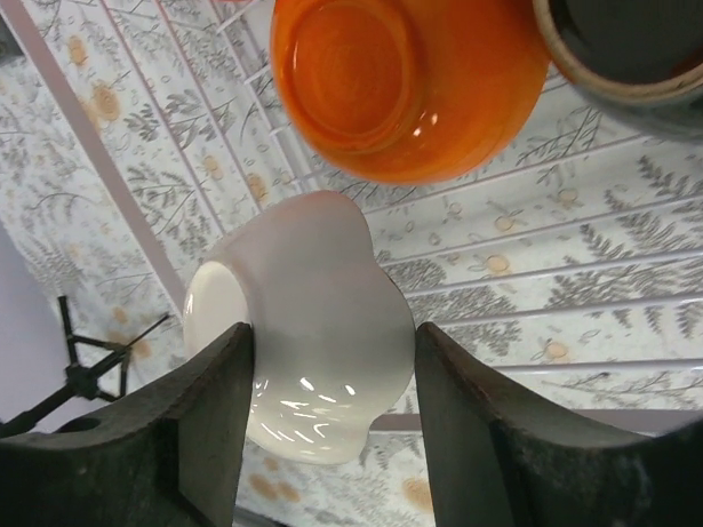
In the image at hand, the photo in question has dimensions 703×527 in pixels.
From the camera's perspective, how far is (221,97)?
1.020 feet

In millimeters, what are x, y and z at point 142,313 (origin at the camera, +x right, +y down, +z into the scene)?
(-210, 50, 488)

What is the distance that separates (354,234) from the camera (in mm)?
151

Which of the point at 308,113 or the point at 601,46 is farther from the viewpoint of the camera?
the point at 308,113

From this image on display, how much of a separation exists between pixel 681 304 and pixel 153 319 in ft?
1.41

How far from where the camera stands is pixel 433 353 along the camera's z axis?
0.12m

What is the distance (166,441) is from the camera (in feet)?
0.24

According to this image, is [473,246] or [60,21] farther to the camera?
[60,21]

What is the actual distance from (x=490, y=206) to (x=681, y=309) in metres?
0.10

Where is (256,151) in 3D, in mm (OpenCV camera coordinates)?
(-61, -72, 317)

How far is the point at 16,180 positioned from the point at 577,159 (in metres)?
0.52

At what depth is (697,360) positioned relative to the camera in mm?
241

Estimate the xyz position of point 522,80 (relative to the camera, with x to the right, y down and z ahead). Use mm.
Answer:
(62, -67, 182)

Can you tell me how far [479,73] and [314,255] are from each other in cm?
8.5

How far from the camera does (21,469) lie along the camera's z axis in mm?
43

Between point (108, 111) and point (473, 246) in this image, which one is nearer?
point (473, 246)

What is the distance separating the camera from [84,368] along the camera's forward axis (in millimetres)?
488

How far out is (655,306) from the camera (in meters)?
0.24

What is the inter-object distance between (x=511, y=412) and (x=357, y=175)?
15.8 cm

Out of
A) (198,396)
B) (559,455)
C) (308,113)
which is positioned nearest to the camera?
(559,455)

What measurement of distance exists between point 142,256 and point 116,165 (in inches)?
3.35

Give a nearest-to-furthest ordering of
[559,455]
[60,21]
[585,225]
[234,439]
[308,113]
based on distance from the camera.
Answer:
[559,455] → [234,439] → [308,113] → [585,225] → [60,21]

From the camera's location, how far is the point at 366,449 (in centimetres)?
40.7
